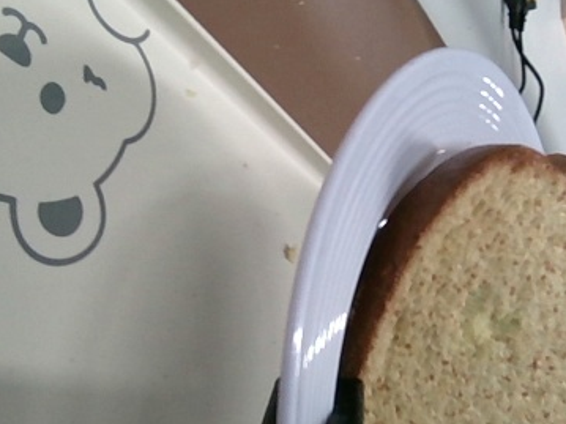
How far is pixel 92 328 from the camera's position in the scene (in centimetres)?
21.9

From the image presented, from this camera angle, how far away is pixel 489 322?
6.62 inches

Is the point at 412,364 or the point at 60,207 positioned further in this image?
the point at 60,207

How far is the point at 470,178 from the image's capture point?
0.160 m

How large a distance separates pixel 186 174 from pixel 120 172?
0.035 meters

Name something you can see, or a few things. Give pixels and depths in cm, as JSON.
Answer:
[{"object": "tray", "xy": [3, 293], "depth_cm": 19.5}]

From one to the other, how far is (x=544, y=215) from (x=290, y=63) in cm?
20.3

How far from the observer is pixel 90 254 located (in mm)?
221

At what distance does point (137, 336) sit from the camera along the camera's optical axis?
0.235 meters

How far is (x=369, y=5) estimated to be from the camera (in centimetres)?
42.6

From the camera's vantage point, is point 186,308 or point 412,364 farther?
point 186,308

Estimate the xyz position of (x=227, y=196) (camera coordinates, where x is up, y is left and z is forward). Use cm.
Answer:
(0.7, 2.4, 28.4)

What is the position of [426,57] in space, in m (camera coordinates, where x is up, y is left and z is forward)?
(0.042, -0.039, 0.162)

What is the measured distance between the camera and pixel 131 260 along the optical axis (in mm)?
235

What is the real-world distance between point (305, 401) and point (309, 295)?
0.022 m

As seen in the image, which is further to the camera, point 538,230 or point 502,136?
point 502,136

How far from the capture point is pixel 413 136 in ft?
0.546
